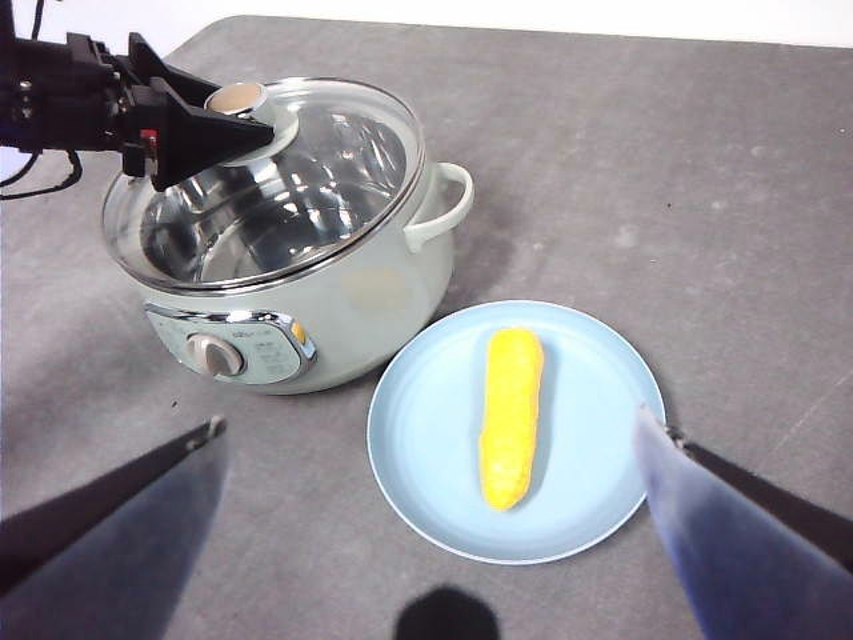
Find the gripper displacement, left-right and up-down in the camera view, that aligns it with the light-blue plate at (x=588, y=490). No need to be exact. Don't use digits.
right: ninety-seven millimetres, down: one hundred sixty-nine millimetres
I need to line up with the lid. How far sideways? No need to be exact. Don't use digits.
left: one hundred fifty-seven millimetres
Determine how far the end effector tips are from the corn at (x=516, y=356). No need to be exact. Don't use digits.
two hundred eighty-five millimetres
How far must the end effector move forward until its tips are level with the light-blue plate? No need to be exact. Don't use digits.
two hundred three millimetres
